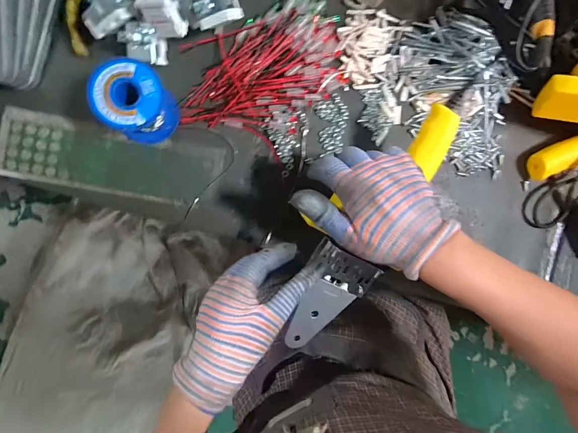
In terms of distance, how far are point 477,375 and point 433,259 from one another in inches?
56.64

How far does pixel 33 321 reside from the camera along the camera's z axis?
1017 millimetres

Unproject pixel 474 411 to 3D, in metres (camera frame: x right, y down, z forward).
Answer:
(0.786, 0.826, 1.348)

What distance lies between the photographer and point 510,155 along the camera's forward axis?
15.44 inches

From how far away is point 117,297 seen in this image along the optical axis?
3.507ft

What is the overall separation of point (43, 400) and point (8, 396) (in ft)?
0.338

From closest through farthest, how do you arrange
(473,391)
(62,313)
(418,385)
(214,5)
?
(214,5), (418,385), (62,313), (473,391)

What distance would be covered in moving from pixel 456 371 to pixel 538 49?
147.1 cm

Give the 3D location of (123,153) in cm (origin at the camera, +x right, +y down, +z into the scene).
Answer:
(-17.4, -6.6, 33.4)

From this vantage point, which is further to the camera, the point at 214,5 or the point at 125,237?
the point at 125,237

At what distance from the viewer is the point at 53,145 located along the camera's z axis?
1.086 ft

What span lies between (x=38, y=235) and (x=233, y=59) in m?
1.068

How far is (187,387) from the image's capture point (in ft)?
0.826

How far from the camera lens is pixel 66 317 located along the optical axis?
3.344 ft

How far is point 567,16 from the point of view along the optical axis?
370mm

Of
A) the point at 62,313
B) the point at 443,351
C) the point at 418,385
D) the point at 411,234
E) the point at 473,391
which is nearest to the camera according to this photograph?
the point at 411,234

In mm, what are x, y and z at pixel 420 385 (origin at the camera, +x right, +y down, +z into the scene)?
(167, 214, 402)

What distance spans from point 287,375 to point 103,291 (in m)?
0.889

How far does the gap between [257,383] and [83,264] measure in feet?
2.815

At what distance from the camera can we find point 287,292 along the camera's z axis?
28.1cm

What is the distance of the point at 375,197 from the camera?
256mm

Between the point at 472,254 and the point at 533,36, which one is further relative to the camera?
the point at 533,36

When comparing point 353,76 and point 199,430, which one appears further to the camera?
point 353,76
